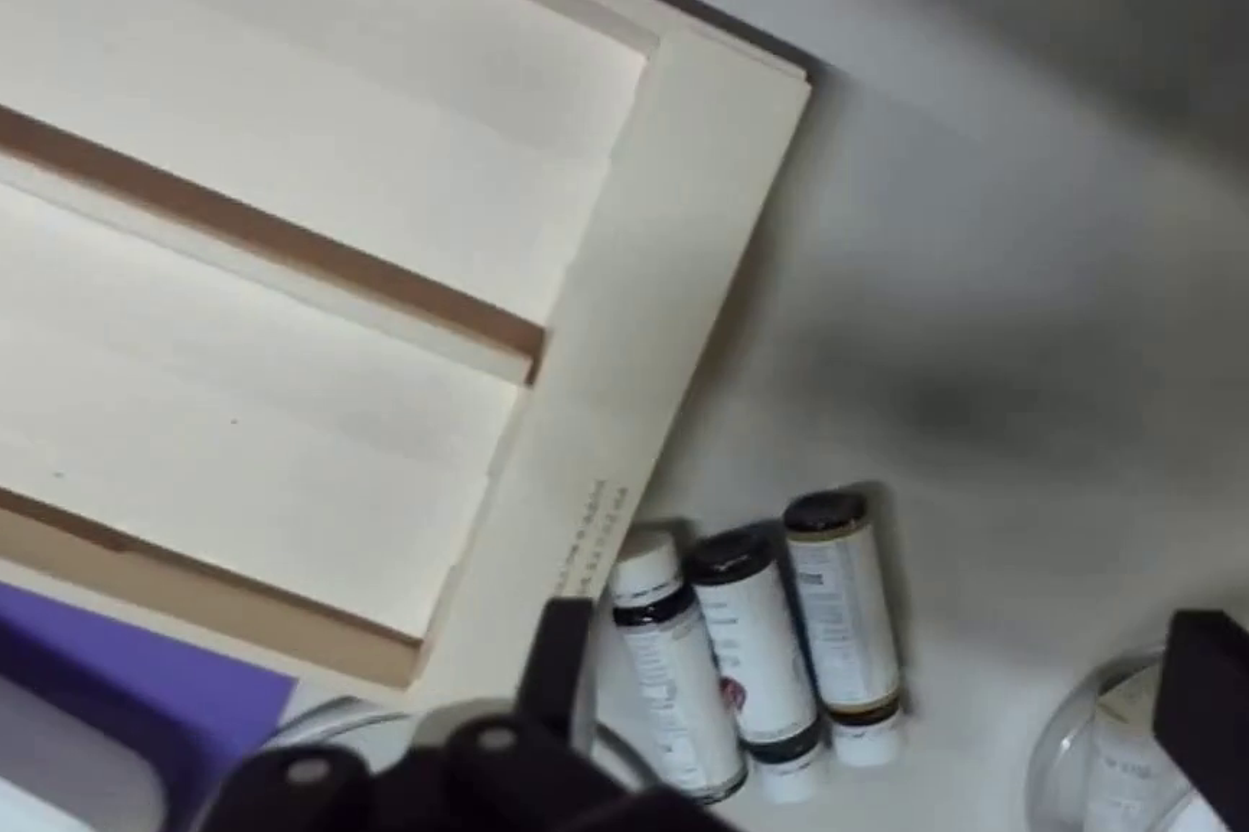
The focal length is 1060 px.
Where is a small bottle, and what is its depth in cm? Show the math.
Location: (658, 619)
Edge pixels: (637, 678), (711, 655)
Span in pixels = sqrt((711 - 637)^2 + (678 - 655)^2) = 77 px
True span ≈ 2.2 cm
Depth = focal length * true span / span in pixels = 1060 * 2.2 / 77 = 30.3 cm
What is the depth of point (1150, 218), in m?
0.29
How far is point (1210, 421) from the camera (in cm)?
30.9
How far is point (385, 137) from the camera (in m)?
0.26
